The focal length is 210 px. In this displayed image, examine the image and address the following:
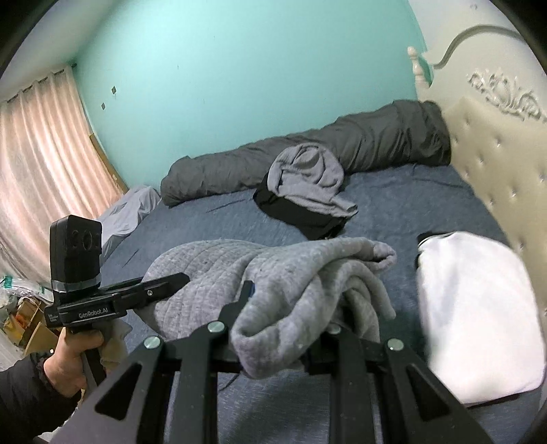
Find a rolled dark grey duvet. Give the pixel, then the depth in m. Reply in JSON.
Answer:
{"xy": [359, 143], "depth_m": 0.819}

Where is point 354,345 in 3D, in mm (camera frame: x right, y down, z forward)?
(31, 43, 66)

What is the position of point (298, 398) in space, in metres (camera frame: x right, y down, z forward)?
(0.052, 0.323, 0.312)

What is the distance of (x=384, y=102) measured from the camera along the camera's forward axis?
869mm

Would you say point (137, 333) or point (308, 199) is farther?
point (308, 199)

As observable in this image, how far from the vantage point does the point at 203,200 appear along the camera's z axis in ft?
3.99

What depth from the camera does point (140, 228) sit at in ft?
4.15

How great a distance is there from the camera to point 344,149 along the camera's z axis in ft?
2.81

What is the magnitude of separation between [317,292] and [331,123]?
120.9 centimetres

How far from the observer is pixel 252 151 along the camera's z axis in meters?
1.13

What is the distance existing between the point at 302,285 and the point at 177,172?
1.38 metres

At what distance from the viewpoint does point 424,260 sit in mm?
365

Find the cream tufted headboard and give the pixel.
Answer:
(496, 164)

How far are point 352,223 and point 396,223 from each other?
0.15m

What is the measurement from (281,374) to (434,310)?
32.6 centimetres

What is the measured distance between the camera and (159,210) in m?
1.40

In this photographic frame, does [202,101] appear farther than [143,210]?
No

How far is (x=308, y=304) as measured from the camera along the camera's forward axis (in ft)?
0.26

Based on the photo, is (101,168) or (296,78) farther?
(101,168)
